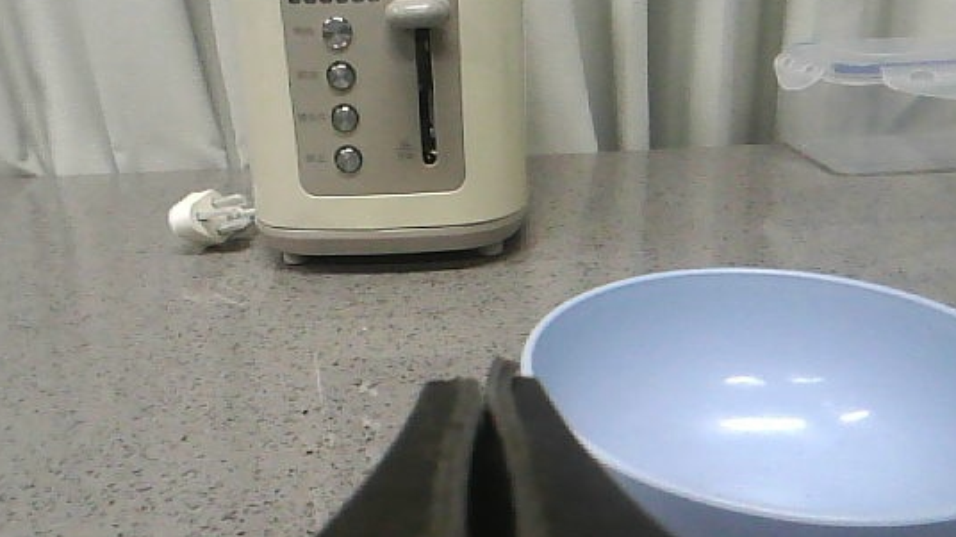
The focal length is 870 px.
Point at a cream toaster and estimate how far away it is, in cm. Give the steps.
Position in the image: (380, 77)
Endpoints: (243, 84), (525, 77)
Apparent size = √((525 - 243)² + (84 - 77)²) = 282 px
Physical size ≈ 14.1 cm
Depth = focal length × physical size / apparent size = 870 × 14.1 / 282 = 43.5 cm
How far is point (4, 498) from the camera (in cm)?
28.5
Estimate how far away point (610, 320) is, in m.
0.284
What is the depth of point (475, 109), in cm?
43.2
